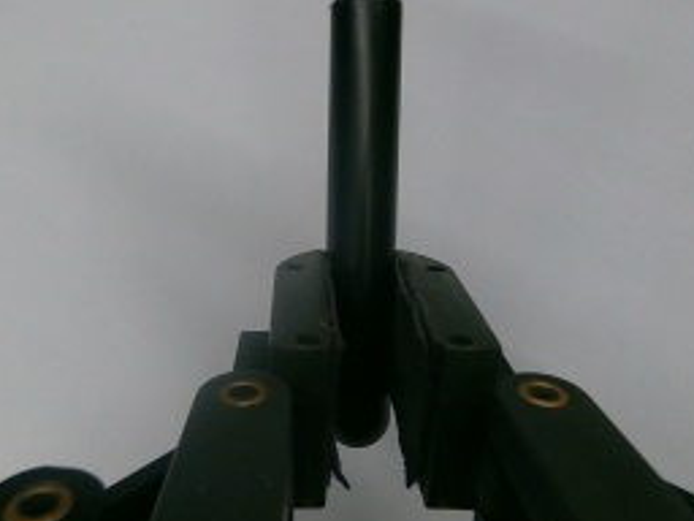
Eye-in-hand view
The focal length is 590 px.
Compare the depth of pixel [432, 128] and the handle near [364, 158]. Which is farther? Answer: Pixel [432, 128] is the more distant one.
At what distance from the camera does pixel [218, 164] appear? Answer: The camera is 17.3 cm from pixel [218, 164].
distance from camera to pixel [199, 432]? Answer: Looks like 6.0 cm.
